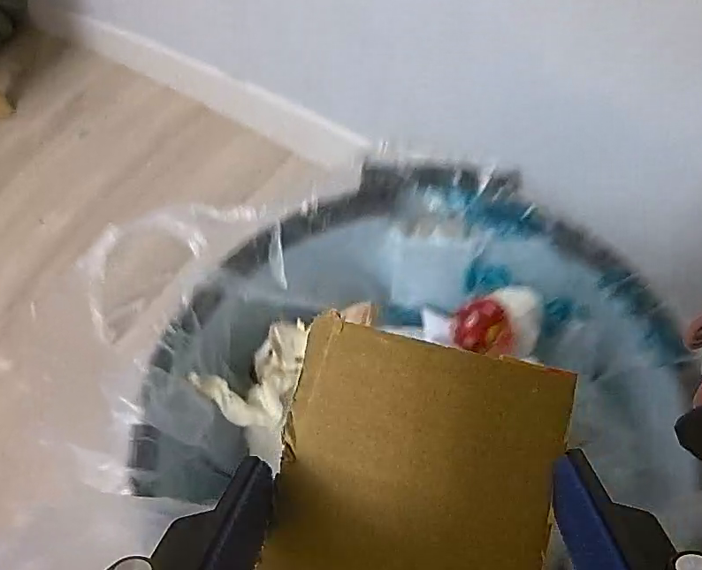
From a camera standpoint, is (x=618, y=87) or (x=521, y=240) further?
(x=618, y=87)

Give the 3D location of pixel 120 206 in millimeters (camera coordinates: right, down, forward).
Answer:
(-299, -104, 656)

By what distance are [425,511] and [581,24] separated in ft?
1.113

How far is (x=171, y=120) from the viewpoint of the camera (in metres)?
0.726

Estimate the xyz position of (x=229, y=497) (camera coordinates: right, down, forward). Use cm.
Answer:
(-2.4, 4.0, 9.6)

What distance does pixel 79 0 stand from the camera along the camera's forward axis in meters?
0.749

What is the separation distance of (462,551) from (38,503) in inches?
21.53

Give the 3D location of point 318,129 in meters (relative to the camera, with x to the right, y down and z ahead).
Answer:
(-0.040, -0.180, 0.615)

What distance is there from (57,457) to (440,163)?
0.500 m

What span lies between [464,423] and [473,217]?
149 mm

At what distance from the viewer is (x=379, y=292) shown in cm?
27.6

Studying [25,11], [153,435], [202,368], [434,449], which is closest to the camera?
[434,449]

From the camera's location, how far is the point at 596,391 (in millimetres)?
235

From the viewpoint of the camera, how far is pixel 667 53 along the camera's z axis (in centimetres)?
28.7

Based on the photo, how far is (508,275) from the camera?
0.839ft

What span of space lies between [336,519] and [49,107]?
90.0 cm

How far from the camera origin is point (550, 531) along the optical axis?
0.105 m

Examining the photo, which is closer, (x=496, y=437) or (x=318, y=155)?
(x=496, y=437)

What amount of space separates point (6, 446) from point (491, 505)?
23.52 inches

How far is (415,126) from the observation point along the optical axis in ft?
1.699

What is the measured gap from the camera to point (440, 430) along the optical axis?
119mm

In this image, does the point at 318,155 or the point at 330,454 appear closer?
the point at 330,454

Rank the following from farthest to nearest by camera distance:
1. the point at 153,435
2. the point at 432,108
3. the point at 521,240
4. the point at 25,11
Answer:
the point at 25,11 > the point at 432,108 > the point at 521,240 > the point at 153,435
